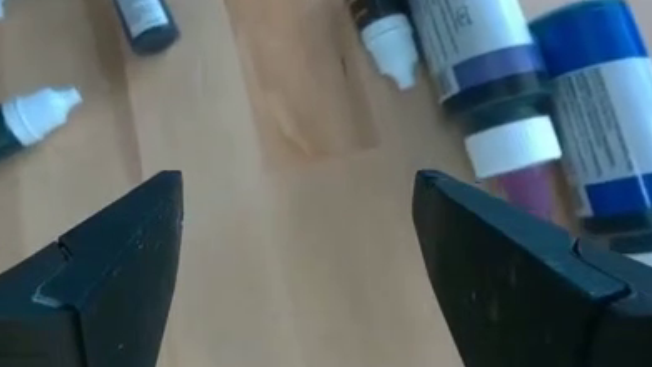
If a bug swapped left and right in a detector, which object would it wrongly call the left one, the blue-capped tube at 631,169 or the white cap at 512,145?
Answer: the blue-capped tube
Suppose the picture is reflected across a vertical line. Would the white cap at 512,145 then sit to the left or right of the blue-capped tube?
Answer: right
